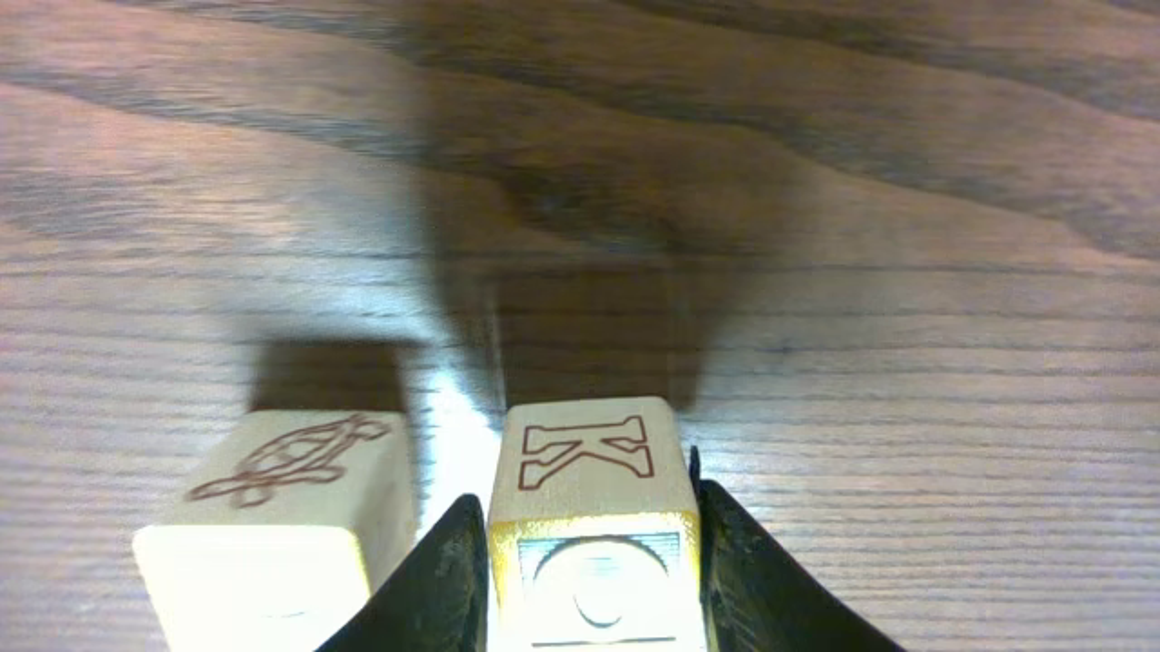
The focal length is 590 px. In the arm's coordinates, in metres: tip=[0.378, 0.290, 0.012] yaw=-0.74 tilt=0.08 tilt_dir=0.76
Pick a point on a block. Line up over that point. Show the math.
Block: at (593, 522)
Spot straight below the gripper: (573, 539)
Offset right in the picture ≈ 0.003 m
Offset up in the picture ≈ 0.011 m
Picture right, in the arm's axes = (cos(yaw), sin(yaw)) = (cos(-0.74), sin(-0.74)) = (0.738, -0.674)
Picture up, in the arm's axes = (-sin(yaw), cos(yaw)) = (0.674, 0.738)
Move = offset right × picture right + offset up × picture up = 0.003 × (0.738, -0.674) + 0.011 × (0.674, 0.738) = (0.010, 0.006) m
Target = tip + move = (0.378, 0.290) + (0.010, 0.006) = (0.388, 0.296) m
Length of the move = √(0.010² + 0.006²) = 0.012 m
Already lined up (within 0.02 m)? 0.012 < 0.02, so yes
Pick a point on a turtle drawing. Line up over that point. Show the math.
Turtle drawing: at (292, 460)
Spot straight below the gripper: (573, 539)
Offset right in the picture ≈ -0.045 m
Offset up in the picture ≈ 0.012 m
Picture right, in the arm's axes = (cos(yaw), sin(yaw)) = (cos(-0.74), sin(-0.74)) = (0.738, -0.674)
Picture up, in the arm's axes = (-sin(yaw), cos(yaw)) = (0.674, 0.738)
Move = offset right × picture right + offset up × picture up = -0.045 × (0.738, -0.674) + 0.012 × (0.674, 0.738) = (-0.025, 0.039) m
Target = tip + move = (0.378, 0.290) + (-0.025, 0.039) = (0.353, 0.329) m
Length of the move = √((-0.025)² + 0.039²) = 0.046 m
Already lined up (within 0.02 m)? 0.046 ≥ 0.02, so no
